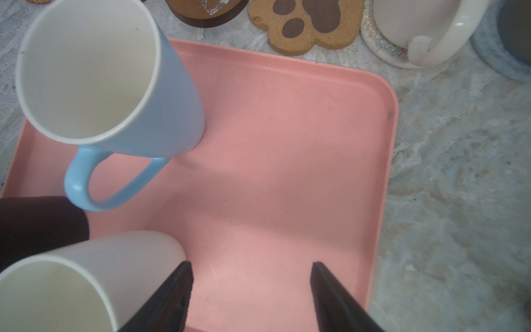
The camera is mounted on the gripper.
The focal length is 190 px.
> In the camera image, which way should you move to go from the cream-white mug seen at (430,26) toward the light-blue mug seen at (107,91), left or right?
Left.
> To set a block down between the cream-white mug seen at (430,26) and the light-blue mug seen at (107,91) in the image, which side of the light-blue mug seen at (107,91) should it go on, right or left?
Right.
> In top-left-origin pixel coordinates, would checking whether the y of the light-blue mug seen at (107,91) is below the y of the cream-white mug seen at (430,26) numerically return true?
No.
